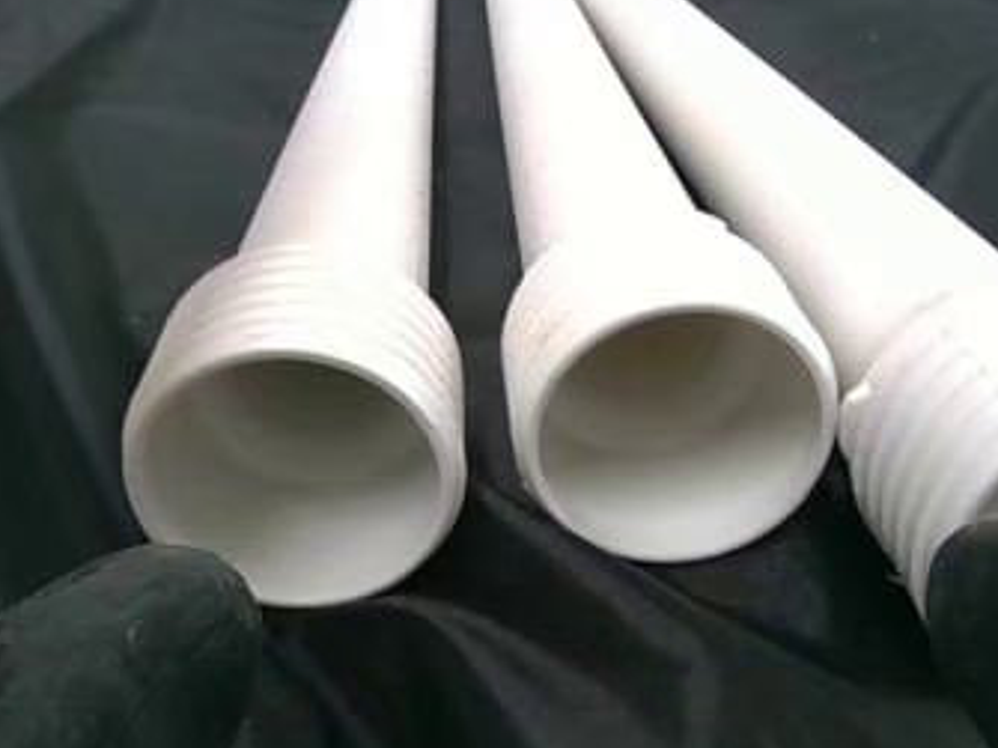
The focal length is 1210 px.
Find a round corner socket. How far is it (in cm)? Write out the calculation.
Location: (272, 350)
Opposite edges: (152, 355), (460, 497)
Apparent size = sqrt((460 - 152)^2 + (497 - 355)^2) = 339 px
True size: about 5.1 cm
Depth = focal length * true size / apparent size = 1210 * 5.1 / 339 = 18.2 cm
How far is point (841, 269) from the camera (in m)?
0.210
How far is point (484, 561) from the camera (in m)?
0.196
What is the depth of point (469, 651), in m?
0.173
